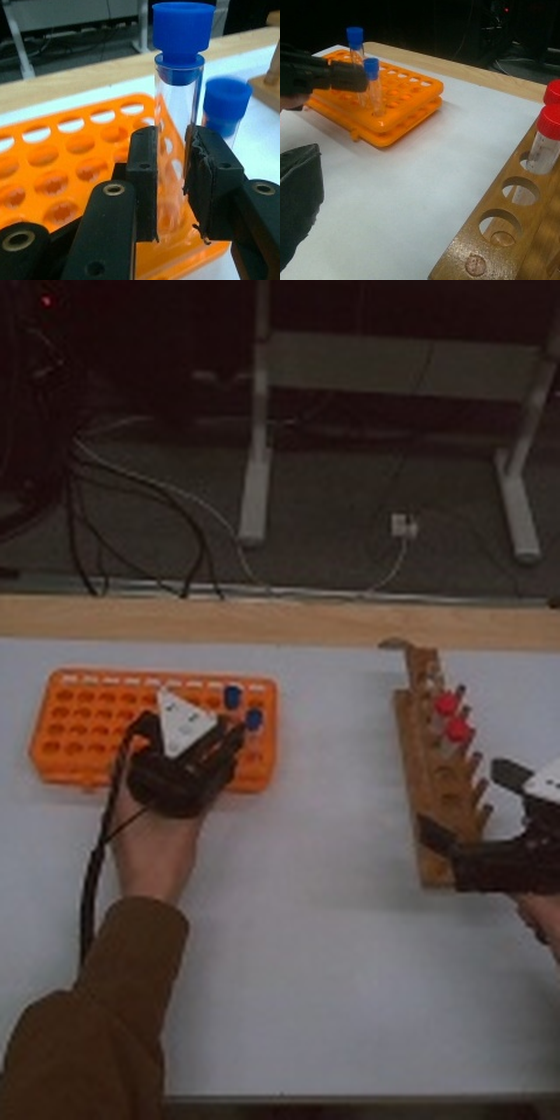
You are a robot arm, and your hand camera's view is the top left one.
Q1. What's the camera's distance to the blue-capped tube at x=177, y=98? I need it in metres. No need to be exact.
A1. It's 0.07 metres away.

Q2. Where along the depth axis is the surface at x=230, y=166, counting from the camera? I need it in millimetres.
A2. 73 millimetres from the camera.

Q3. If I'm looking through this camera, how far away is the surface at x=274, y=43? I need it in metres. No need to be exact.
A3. It's roughly 0.44 metres from the lens.

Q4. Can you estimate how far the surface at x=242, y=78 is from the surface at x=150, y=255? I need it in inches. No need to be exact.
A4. It's about 11 inches.

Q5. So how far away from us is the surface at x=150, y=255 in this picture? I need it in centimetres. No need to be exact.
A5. About 11 centimetres.

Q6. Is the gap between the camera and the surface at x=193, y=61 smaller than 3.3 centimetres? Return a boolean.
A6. False

